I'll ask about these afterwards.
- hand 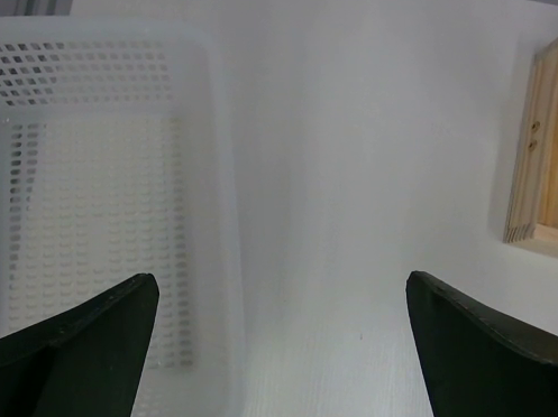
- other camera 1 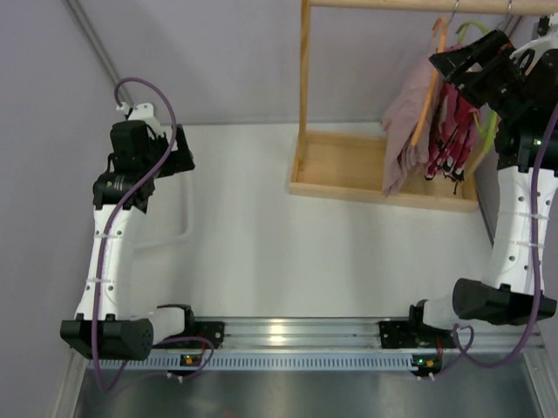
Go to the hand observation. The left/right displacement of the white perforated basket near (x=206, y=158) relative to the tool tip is 0.065 m left.
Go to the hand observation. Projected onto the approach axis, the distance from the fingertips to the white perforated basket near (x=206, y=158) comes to 0.210 m.
